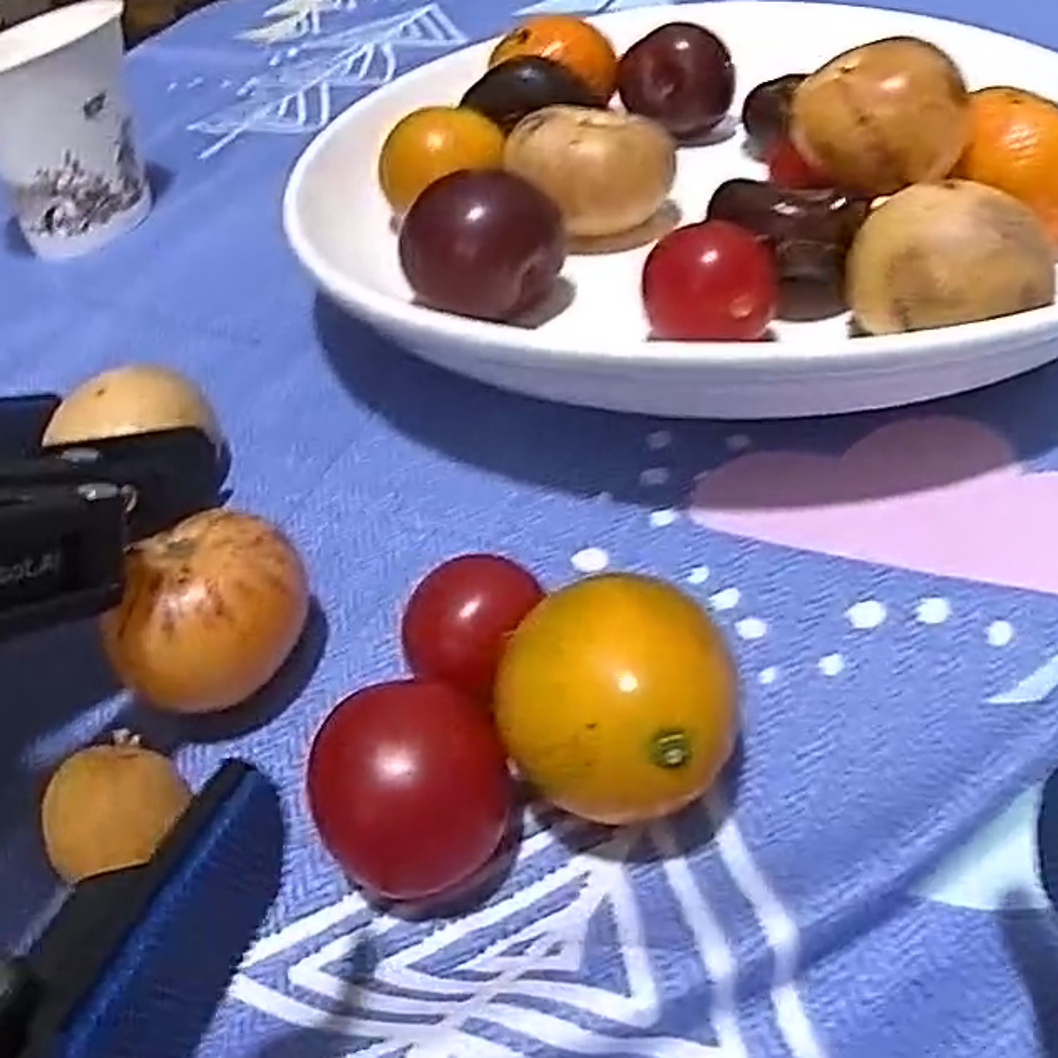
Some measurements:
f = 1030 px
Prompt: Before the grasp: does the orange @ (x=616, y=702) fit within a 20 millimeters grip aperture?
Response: No

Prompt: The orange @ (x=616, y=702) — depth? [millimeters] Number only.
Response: 137

